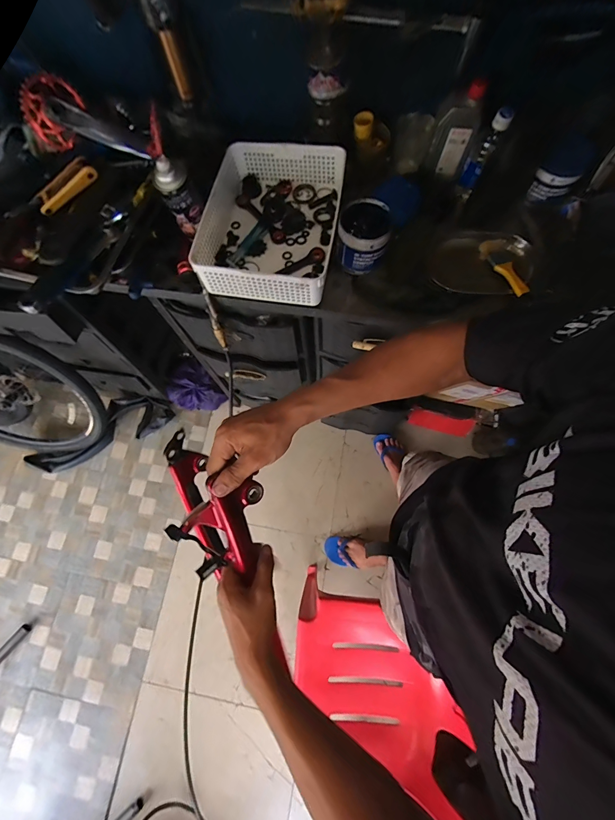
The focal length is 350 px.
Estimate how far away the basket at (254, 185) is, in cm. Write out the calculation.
Opposite edges: (269, 142), (270, 303)
Physical span ≈ 31.7 cm
Apparent span = √((270 − 269)² + (303 − 142)²) = 161 px
Depth = focal length × physical span / apparent span = 350 × 31.7 / 161 = 68.9 cm
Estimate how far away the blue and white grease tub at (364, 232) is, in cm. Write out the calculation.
Opposite edges: (364, 198), (363, 274)
Physical span ≈ 14.8 cm
Apparent span = √((364 − 363)² + (274 − 198)²) = 76 px
Depth = focal length × physical span / apparent span = 350 × 14.8 / 76 = 68.2 cm
